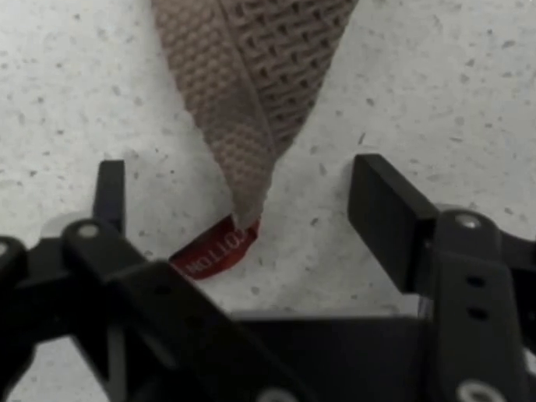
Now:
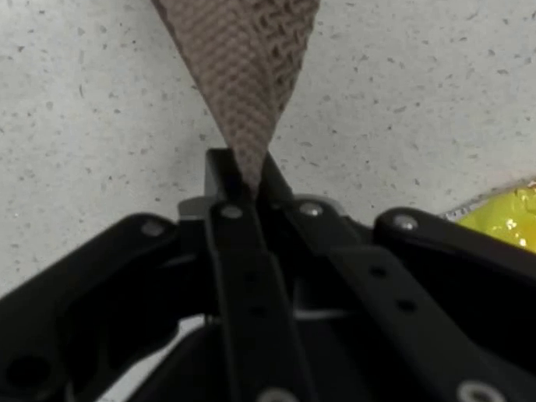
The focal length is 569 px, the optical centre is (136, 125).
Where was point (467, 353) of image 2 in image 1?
on the gripper
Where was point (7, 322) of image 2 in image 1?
on the gripper
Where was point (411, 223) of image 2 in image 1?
on the gripper
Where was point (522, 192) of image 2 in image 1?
out of view
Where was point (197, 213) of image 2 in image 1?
on the gripper
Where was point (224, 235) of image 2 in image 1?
on the gripper
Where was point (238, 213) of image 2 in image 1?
on the gripper
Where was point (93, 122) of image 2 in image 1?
hidden
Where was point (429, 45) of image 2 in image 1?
out of view
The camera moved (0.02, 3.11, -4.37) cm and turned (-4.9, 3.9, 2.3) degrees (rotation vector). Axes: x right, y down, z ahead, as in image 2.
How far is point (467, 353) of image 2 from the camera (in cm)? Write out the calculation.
In image 1: it moves with the camera, so can't triangulate
Depth by eye: about 7.6 cm
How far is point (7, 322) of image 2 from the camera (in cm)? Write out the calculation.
In image 1: it moves with the camera, so can't triangulate
Depth by eye: about 9.2 cm
